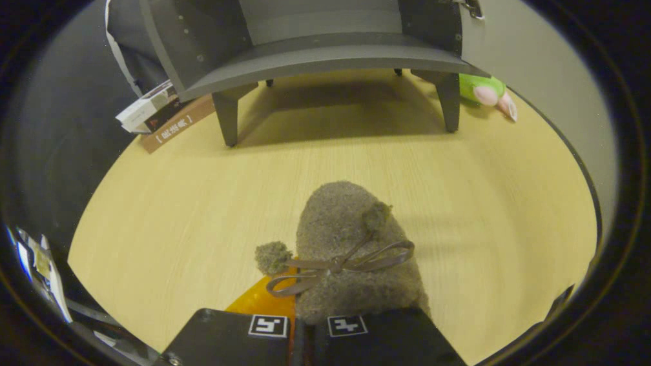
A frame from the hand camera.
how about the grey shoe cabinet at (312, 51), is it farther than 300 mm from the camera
no

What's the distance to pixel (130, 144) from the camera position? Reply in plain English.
Estimated at 396 mm.

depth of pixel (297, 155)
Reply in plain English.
About 264 mm.

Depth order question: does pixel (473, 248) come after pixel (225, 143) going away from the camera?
no

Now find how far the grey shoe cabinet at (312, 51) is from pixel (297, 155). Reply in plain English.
approx 158 mm

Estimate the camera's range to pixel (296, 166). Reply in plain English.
Pixel (296, 166) sits about 249 mm away.

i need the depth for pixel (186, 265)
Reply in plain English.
164 mm.

